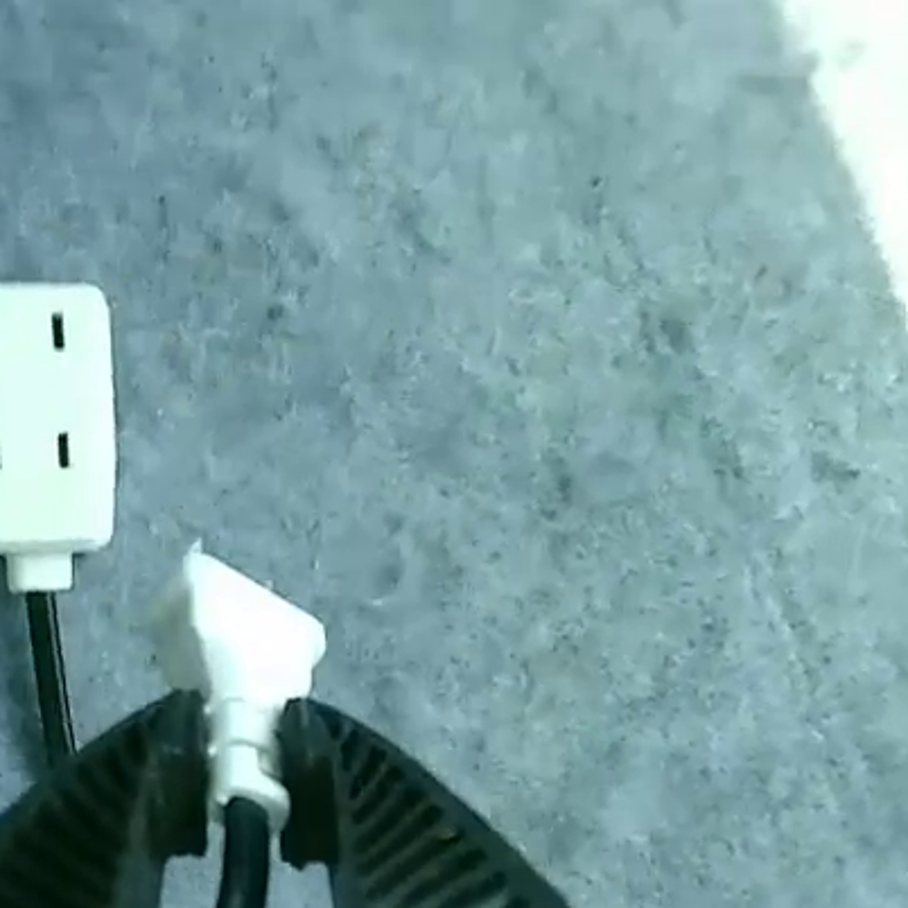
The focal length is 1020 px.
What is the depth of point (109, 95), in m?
0.201
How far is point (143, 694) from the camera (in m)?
0.198
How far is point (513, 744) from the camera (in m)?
0.212
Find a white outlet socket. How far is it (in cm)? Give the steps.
Location: (30, 416)
Endpoints: (24, 283), (31, 557)
Apparent size = sqrt((31 - 24)^2 + (557 - 283)^2) = 274 px
Actual size ≈ 4.8 cm
Distance = focal length * actual size / apparent size = 1020 * 4.8 / 274 = 17.9 cm
